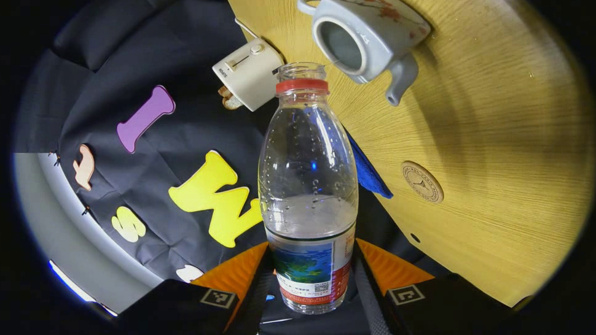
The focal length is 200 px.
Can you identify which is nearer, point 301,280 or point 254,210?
point 301,280

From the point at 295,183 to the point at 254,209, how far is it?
0.59 metres

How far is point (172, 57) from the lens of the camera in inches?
20.43

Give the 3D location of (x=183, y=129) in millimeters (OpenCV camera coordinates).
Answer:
(-390, -142, 571)

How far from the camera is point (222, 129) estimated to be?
0.58 m

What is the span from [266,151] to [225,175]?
556 mm

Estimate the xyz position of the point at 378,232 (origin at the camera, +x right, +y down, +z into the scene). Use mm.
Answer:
(307, 291, 682)

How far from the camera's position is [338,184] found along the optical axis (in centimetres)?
9.3

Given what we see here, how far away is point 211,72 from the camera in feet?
1.83

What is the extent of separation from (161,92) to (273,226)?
73.9 centimetres

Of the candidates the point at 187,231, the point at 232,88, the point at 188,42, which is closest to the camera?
the point at 232,88

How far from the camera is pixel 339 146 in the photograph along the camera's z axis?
9.5 centimetres

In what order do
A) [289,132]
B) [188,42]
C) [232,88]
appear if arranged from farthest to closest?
[188,42], [232,88], [289,132]

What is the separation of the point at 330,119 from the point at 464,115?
5.44 inches

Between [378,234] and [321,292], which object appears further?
[378,234]

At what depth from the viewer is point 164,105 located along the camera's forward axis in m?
0.54

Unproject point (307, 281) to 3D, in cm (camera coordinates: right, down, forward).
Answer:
(0.4, 7.9, 10.1)

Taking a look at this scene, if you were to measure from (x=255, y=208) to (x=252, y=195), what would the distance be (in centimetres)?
5.5

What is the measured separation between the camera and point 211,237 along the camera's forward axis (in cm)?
67.2

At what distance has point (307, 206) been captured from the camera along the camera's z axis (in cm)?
9.2

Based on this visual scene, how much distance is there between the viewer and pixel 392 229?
2.253 feet

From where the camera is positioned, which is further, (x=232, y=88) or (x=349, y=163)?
(x=232, y=88)

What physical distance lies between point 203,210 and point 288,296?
0.64m
